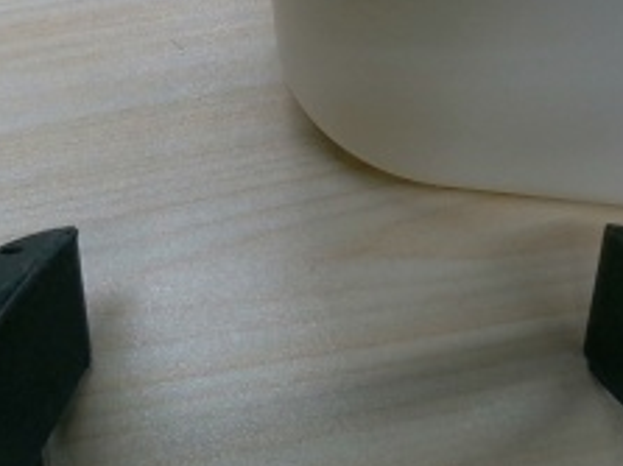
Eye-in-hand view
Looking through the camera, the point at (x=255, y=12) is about 13.3 cm away.
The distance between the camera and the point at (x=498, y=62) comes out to 9.1 cm.
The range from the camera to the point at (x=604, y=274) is 9.1 cm.
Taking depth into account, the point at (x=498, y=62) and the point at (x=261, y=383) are 6.4 cm apart.
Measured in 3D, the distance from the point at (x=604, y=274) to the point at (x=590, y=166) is 2.7 cm.
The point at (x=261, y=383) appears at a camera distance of 10.4 cm.
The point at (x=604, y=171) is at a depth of 11.1 cm.
